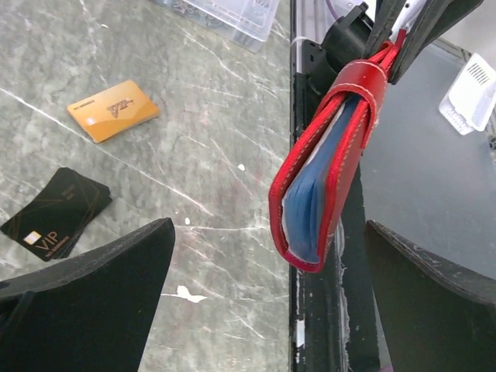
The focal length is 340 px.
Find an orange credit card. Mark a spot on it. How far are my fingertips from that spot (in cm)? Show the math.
Where the fingertips would meet: pixel (267, 227), depth ≈ 14.9 cm
Orange credit card: pixel (118, 108), depth ≈ 40.0 cm
Forward = object depth − fingertip depth = 40.0 − 14.9 = 25.1 cm
Right of the fingertips ≈ -18.9 cm
Down from the fingertips ≈ -11.4 cm
Straight-line distance = √(forward² + right² + down²) = √(25.1² + (-18.9)² + (-11.4)²) = 33.4 cm
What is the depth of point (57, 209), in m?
0.335
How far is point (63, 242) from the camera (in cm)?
32.6
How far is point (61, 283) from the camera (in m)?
0.078
